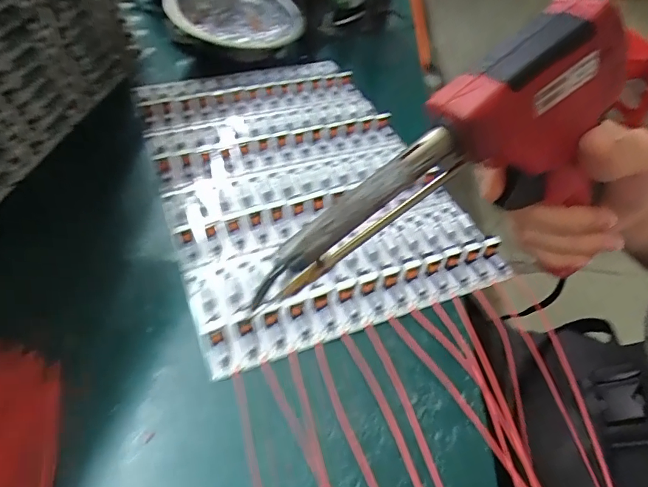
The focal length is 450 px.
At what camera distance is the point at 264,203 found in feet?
1.022

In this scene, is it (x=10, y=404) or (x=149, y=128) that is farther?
(x=149, y=128)

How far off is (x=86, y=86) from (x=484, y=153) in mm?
368

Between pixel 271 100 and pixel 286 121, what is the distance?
0.103 feet

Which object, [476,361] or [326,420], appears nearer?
[326,420]

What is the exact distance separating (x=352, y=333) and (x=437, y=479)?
0.272ft

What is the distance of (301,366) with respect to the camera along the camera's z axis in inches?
9.49

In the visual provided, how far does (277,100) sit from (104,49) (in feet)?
0.583

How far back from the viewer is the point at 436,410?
0.227 m

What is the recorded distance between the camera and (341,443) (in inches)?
8.50

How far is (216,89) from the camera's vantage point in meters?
0.410

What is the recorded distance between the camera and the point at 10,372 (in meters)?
0.220

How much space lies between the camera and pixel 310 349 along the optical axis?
0.246 metres

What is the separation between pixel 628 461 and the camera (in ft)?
0.972

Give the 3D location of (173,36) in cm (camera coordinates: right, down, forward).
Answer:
(-17.6, -24.2, 53.0)

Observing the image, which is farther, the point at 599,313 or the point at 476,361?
the point at 599,313

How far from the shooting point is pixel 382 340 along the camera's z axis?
0.833ft

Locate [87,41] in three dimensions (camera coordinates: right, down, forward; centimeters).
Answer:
(-21.1, -18.0, 40.4)

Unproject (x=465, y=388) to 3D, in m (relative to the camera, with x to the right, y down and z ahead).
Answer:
(0.073, 0.075, 0.235)

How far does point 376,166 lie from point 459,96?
0.578 feet

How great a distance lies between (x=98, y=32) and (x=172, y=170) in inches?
7.57

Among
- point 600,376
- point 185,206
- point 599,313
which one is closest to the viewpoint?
point 185,206

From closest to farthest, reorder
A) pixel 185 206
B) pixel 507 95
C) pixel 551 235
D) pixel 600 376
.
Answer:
pixel 507 95 → pixel 551 235 → pixel 185 206 → pixel 600 376
